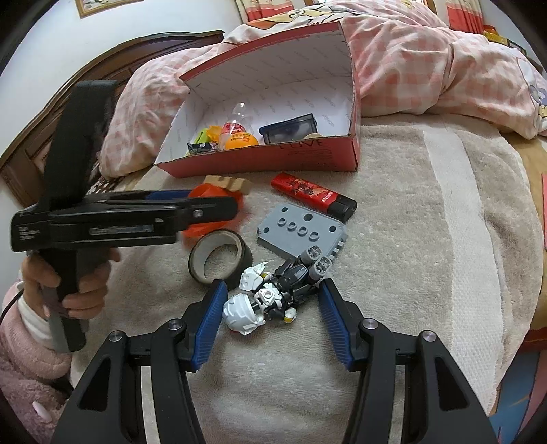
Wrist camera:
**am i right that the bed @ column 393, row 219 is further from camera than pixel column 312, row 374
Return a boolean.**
True

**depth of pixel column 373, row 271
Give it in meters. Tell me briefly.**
The camera is separated from pixel column 373, row 271 by 0.121 m.

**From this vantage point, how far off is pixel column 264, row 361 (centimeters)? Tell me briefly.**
Pixel column 264, row 361 appears at a camera distance of 10.6 cm.

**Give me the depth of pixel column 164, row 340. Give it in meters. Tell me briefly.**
Seen from the camera, pixel column 164, row 340 lies at a depth of 0.065 m.

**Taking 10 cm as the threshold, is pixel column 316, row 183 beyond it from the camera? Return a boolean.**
True

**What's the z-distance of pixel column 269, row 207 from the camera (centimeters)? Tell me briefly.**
From where the picture was taken, pixel column 269, row 207 is about 18.8 cm away.

